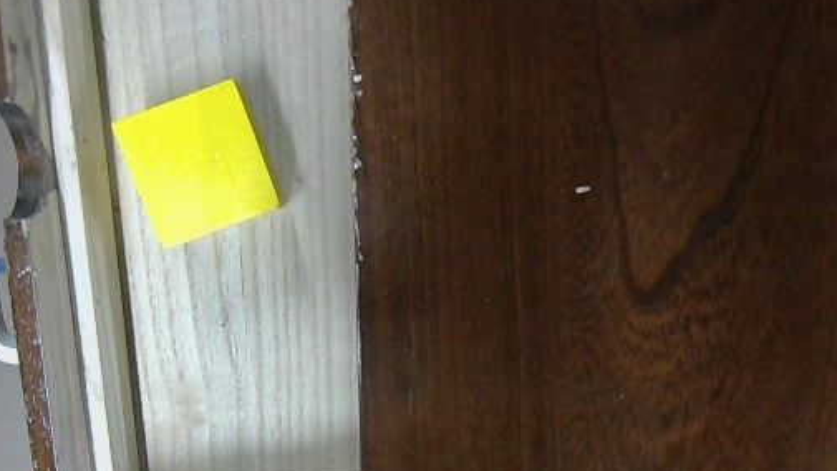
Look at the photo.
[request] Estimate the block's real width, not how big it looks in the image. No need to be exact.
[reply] Approx. 5 cm
